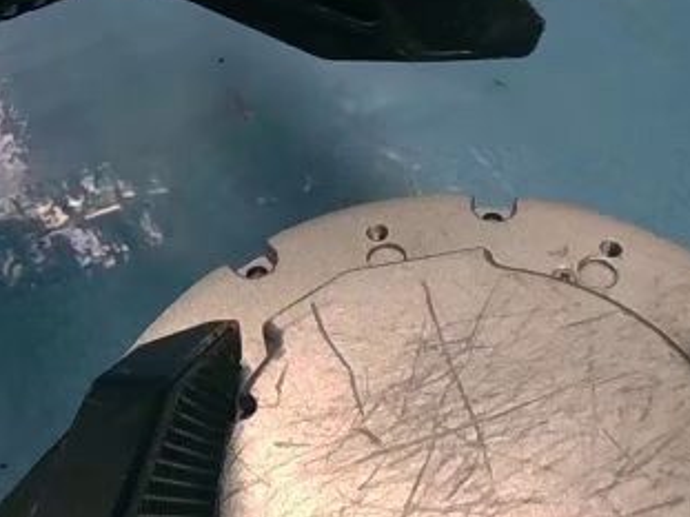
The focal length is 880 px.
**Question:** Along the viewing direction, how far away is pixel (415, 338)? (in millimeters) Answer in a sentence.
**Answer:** The camera is 98 mm from pixel (415, 338).

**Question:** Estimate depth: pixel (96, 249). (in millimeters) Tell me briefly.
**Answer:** Estimated at 156 mm.

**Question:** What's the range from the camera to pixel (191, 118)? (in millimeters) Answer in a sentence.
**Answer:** Its depth is about 178 mm.

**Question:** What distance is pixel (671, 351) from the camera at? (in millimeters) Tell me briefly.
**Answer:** 96 mm, roughly.

